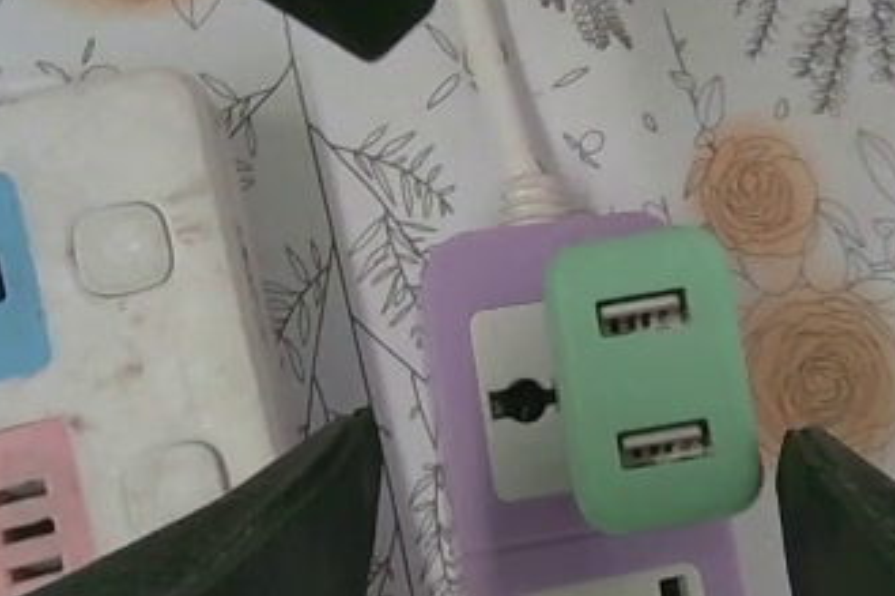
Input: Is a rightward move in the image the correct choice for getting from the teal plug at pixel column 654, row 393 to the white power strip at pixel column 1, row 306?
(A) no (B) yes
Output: (A)
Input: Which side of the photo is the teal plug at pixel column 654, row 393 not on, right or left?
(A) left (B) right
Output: (A)
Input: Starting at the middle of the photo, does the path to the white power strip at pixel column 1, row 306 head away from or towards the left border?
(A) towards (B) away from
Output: (A)
